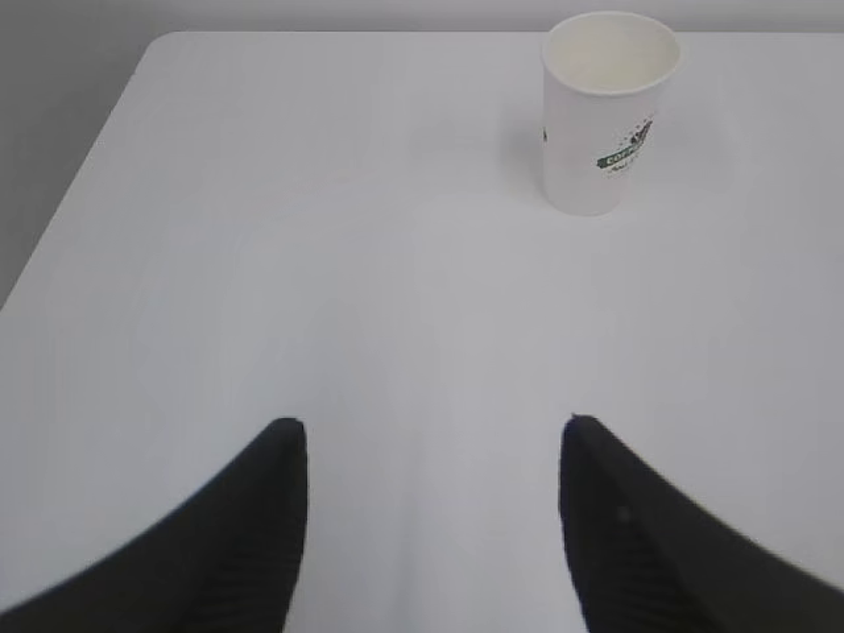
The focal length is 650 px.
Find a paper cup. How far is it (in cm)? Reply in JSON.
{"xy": [607, 111], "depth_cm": 38.5}
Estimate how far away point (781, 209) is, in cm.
46.8
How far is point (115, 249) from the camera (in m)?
0.473
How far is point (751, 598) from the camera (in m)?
0.065
